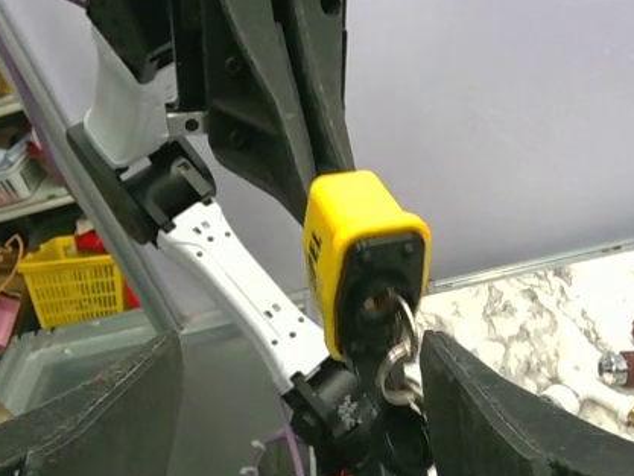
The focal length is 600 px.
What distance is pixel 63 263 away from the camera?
1856 mm

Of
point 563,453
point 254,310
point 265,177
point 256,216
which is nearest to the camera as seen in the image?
point 563,453

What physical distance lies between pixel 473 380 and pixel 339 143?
4.59 inches

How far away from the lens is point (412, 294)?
6.48 inches

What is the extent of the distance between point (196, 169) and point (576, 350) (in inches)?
18.32

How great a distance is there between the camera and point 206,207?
578mm

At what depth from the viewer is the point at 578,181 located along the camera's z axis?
787 mm

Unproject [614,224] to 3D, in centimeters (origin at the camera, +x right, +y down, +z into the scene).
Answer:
(41.7, -1.9, 82.6)

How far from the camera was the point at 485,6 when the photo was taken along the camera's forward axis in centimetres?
65.6

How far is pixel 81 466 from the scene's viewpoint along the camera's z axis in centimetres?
8.7

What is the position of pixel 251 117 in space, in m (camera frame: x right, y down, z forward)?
(-0.024, -0.044, 0.225)

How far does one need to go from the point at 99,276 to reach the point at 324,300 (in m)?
1.863

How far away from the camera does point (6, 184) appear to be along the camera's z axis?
223.3cm

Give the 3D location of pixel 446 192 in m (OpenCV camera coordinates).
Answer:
(0.172, -0.060, 0.794)

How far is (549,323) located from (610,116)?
266mm

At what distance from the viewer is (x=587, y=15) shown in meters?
0.663

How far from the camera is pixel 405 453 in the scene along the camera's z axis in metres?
0.167

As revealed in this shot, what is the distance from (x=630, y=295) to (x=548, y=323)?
0.350 feet

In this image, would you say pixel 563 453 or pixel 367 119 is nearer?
pixel 563 453

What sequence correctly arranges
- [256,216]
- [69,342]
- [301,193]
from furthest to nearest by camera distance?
[69,342] > [256,216] > [301,193]

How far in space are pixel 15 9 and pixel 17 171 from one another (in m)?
1.754

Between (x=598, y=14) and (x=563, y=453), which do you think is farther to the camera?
(x=598, y=14)

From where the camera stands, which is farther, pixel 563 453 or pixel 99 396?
pixel 99 396
